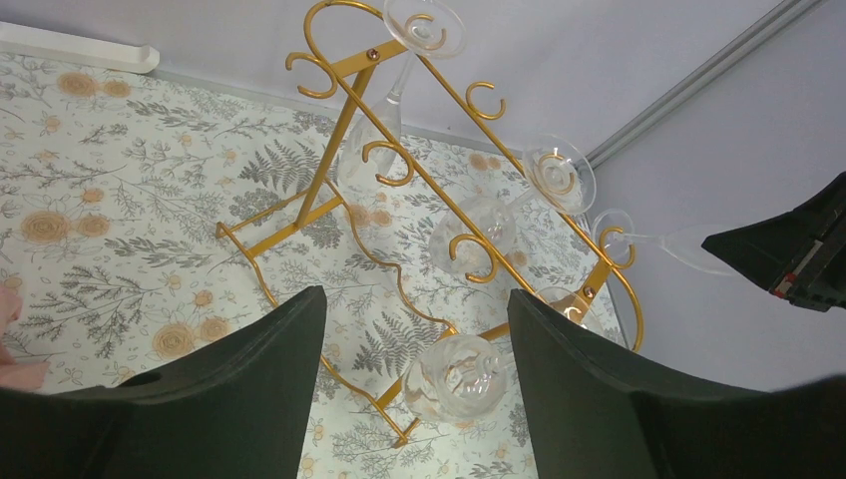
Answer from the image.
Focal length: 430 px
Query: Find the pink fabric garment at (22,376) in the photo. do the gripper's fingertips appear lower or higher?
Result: higher
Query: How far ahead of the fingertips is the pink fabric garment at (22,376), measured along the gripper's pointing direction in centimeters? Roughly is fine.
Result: about 7 cm
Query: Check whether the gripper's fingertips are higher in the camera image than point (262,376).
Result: yes
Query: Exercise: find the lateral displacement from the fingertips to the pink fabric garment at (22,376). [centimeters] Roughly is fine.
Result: left 35 cm
